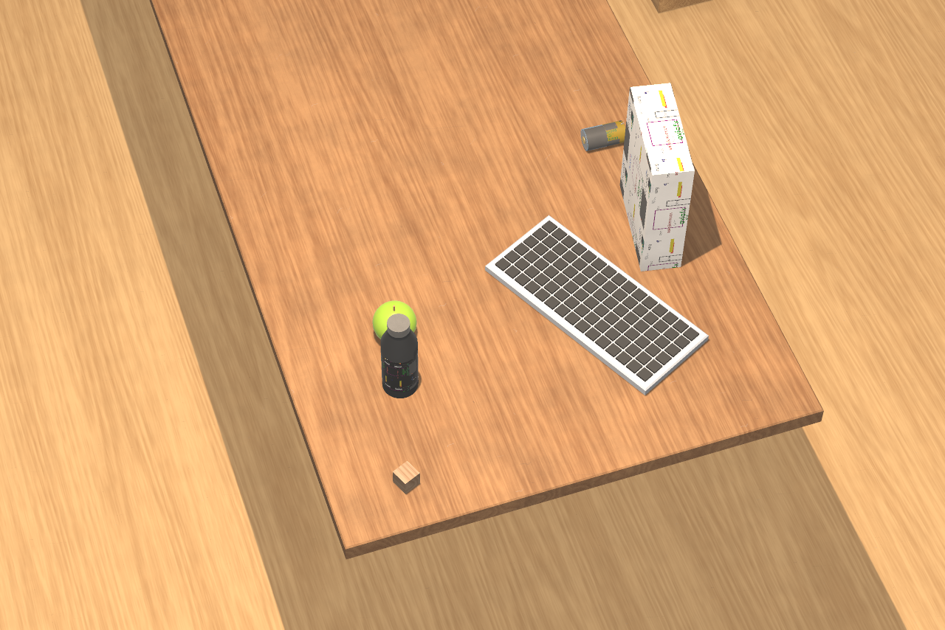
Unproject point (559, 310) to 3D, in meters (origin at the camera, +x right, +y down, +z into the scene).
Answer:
(0.120, -0.007, 2.927)

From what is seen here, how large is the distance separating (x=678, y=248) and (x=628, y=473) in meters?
0.345

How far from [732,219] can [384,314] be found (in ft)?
4.542

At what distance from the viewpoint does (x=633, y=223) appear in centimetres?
300.7

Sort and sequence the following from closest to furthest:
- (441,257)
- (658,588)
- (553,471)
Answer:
(553,471) → (441,257) → (658,588)

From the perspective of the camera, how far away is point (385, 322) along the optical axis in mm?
2871

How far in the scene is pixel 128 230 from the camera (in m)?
4.068

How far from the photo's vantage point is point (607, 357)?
2.884 m

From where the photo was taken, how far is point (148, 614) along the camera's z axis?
3578 millimetres

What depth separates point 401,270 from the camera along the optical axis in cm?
298.7

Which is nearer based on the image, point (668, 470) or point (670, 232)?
point (670, 232)

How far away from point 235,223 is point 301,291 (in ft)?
0.516

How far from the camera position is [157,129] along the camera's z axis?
4222mm

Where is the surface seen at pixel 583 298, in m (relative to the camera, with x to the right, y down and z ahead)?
(0.154, -0.023, 2.939)

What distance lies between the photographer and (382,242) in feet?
9.895

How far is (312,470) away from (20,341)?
61.6cm

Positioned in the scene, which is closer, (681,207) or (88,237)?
(681,207)
